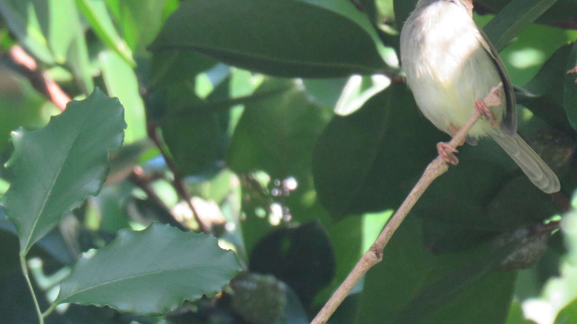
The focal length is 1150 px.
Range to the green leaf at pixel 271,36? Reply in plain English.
The green leaf at pixel 271,36 lies at roughly 0.40 meters from the camera.
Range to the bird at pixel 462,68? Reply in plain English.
The bird at pixel 462,68 lies at roughly 0.43 meters from the camera.
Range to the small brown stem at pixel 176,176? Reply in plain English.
The small brown stem at pixel 176,176 lies at roughly 0.47 meters from the camera.
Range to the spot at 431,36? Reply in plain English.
The spot at 431,36 lies at roughly 0.42 meters from the camera.
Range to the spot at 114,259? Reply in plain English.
The spot at 114,259 lies at roughly 0.30 meters from the camera.
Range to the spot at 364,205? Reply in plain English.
The spot at 364,205 lies at roughly 0.42 meters from the camera.
